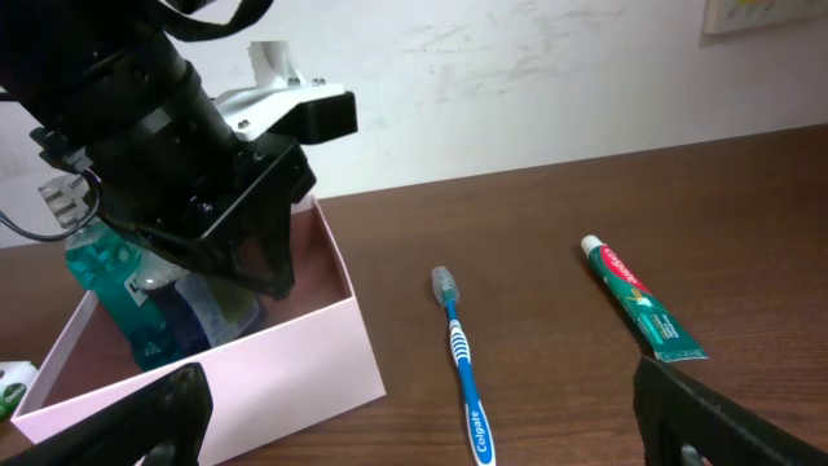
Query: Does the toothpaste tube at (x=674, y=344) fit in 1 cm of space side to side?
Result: No
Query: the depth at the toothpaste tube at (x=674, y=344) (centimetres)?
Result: The depth is 28.2 cm.
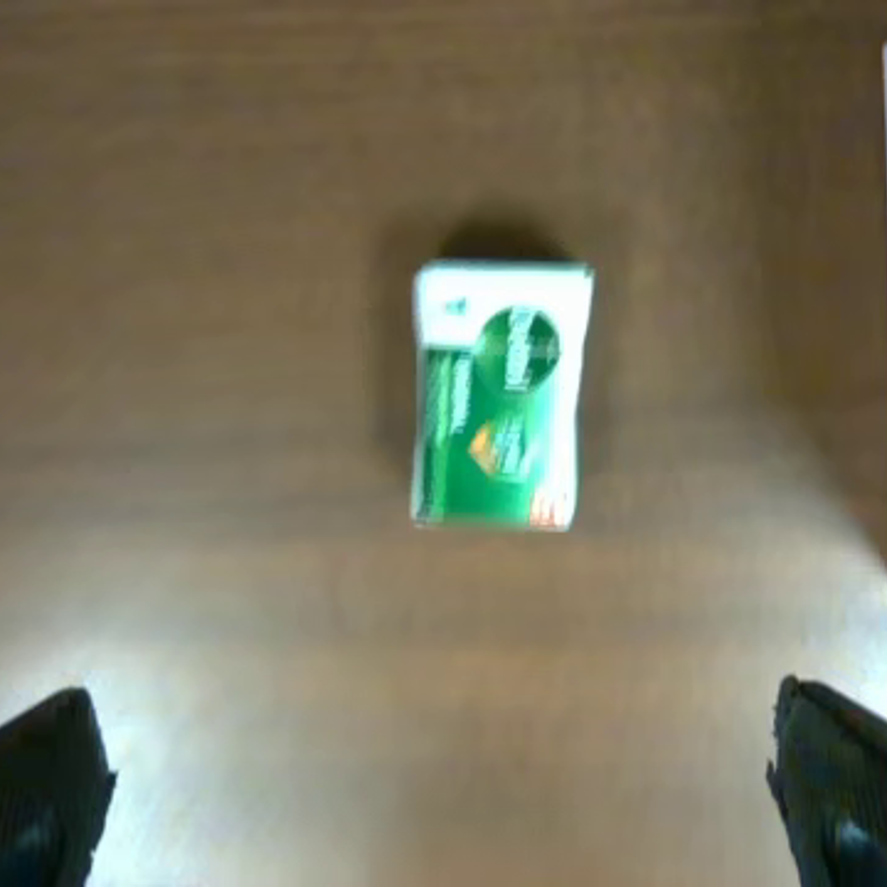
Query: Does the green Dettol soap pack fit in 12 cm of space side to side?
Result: Yes
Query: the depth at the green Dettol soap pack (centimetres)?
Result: The depth is 25.8 cm.
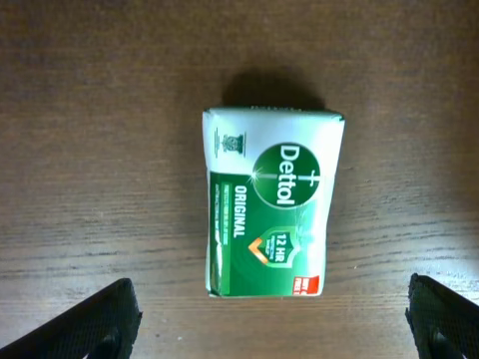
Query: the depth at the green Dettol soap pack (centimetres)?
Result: The depth is 12.7 cm.
